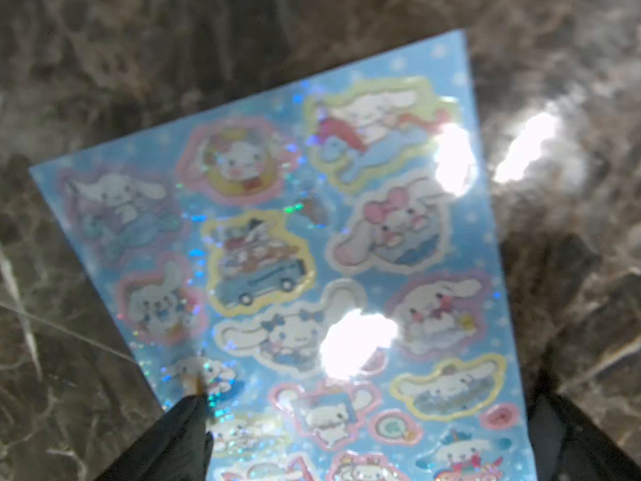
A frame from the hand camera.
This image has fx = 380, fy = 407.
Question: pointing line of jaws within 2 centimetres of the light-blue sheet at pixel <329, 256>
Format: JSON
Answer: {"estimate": false}

